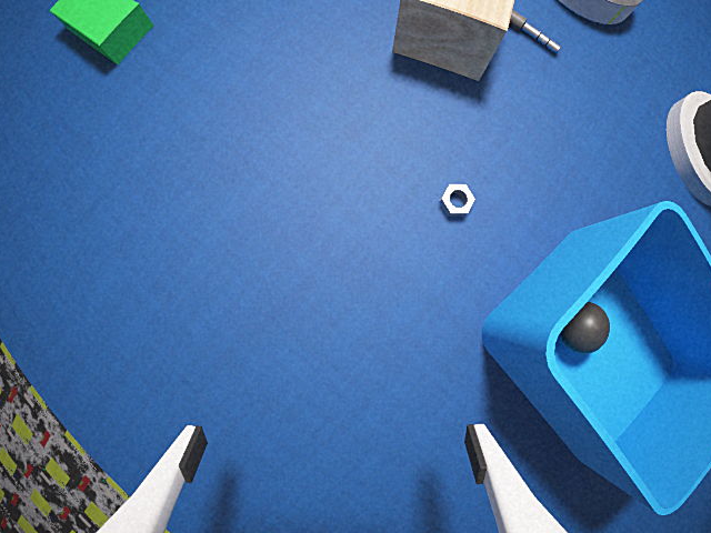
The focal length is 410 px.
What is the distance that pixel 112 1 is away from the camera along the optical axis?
20.3 cm

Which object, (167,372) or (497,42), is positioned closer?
(497,42)

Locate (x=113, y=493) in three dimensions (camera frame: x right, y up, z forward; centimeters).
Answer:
(-85.7, -78.8, 109.4)

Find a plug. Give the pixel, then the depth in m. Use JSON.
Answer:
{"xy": [532, 31], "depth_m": 0.222}

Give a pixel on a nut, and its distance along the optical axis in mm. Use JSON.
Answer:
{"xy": [463, 193], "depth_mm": 214}

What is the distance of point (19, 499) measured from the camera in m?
1.082

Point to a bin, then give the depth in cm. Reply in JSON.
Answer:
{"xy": [650, 358], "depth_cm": 21.0}

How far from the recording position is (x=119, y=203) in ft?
0.724

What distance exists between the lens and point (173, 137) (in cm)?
22.4

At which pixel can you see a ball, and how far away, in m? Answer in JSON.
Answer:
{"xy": [587, 330], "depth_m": 0.184}

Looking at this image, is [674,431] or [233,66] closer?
[674,431]

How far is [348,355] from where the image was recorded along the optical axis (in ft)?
0.702

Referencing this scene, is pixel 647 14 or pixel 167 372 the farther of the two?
pixel 647 14

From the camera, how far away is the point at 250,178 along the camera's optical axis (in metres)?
0.221

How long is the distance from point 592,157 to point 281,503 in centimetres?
28.7

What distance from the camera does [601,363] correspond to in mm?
210

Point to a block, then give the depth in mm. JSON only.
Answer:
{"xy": [452, 32], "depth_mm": 189}

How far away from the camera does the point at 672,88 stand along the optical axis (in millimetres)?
228

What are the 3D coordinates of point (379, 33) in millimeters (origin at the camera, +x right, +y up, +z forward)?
(14, 148, 229)

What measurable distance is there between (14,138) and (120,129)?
11.0 centimetres

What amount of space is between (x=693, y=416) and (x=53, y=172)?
433mm

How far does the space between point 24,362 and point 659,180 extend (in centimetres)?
46.0
